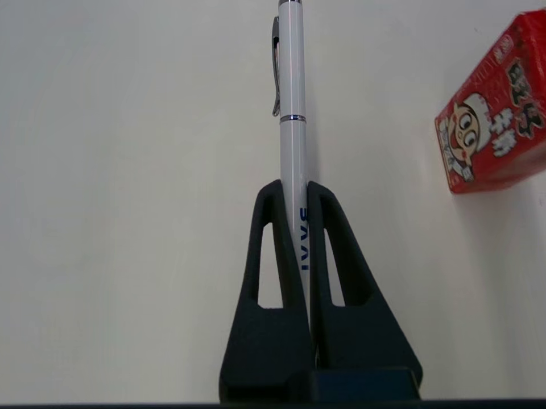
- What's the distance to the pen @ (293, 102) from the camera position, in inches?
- 4.6 inches
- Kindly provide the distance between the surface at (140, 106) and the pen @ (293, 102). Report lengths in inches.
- 6.5 inches
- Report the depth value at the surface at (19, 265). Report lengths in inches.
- 9.0 inches
